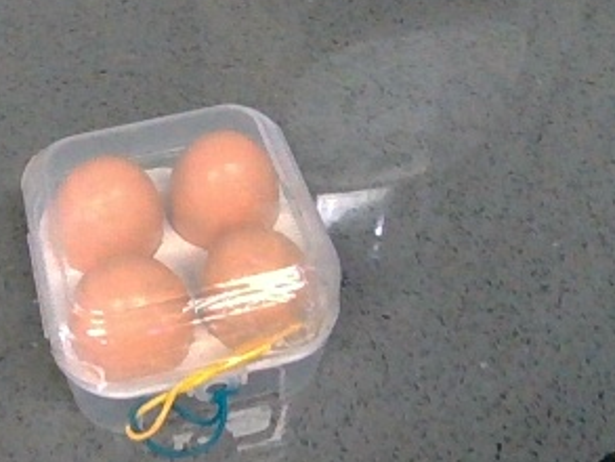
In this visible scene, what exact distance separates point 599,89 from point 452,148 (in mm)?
91

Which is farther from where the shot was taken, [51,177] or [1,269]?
[1,269]

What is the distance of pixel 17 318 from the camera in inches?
12.62

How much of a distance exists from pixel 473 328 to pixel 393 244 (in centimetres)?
5.0

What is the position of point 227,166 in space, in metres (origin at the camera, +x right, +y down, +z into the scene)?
(-0.029, -0.022, 0.300)

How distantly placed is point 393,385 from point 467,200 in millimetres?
106

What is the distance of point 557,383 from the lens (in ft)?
1.081

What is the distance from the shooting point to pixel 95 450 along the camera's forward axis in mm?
288

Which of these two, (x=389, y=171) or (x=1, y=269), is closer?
(x=1, y=269)

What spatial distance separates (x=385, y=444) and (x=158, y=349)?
94mm

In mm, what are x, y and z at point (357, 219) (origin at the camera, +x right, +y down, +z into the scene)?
(21, -4, 375)

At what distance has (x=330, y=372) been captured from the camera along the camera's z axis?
1.053ft

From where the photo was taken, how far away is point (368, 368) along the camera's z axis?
32.4 centimetres

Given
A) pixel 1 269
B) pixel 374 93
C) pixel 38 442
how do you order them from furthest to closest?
pixel 374 93 > pixel 1 269 > pixel 38 442

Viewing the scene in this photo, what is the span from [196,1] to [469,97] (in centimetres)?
15.7

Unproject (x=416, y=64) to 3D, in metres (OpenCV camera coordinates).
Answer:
(0.054, -0.085, 0.449)

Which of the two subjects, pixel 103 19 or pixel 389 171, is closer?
pixel 389 171

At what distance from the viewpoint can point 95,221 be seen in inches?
11.19

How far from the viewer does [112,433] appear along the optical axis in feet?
0.959

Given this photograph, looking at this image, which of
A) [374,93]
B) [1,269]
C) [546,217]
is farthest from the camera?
[374,93]

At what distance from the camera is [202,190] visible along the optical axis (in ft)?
0.973

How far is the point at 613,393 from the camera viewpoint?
0.329 metres

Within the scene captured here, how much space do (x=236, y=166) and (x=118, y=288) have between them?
0.211 feet
